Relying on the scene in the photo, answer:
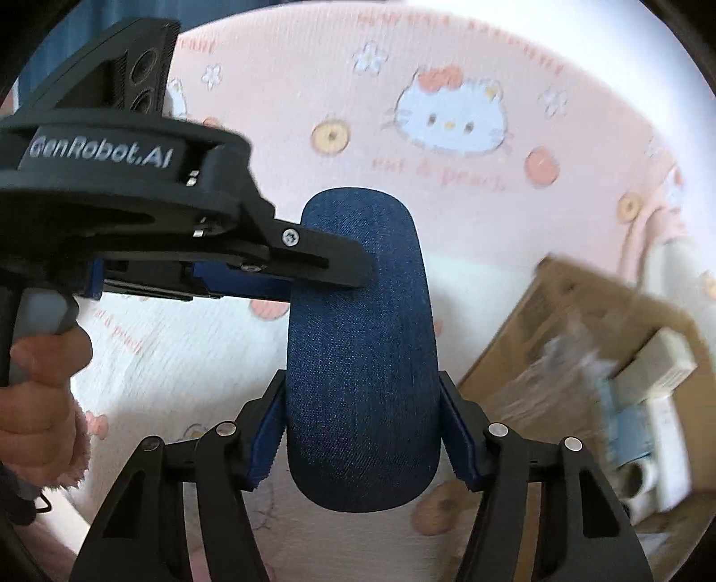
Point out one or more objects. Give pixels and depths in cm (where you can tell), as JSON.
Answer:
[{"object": "case", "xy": [363, 358], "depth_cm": 9.9}, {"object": "small carton", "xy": [662, 363]}]

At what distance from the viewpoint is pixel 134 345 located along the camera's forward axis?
1.171 ft

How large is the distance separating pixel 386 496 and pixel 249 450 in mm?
55

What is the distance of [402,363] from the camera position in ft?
0.33

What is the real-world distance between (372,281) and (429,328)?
3.0 cm

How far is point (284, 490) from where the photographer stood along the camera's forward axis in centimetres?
24.3

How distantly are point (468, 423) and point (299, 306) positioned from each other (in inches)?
3.02

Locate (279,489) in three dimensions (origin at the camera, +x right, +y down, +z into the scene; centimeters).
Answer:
(-8.5, 20.9, 24.3)

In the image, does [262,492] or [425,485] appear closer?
[425,485]

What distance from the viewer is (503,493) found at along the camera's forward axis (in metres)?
0.05

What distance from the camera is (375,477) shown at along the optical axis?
0.280ft

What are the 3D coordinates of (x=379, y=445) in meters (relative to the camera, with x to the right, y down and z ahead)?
(0.008, 0.052, 0.088)

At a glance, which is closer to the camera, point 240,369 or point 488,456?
point 488,456

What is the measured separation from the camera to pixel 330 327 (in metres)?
0.10

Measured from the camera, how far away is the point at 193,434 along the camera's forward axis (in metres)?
0.28

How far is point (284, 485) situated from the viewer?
24.7 centimetres

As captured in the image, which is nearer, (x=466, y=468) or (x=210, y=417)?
(x=466, y=468)

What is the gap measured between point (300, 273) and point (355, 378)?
0.04 m
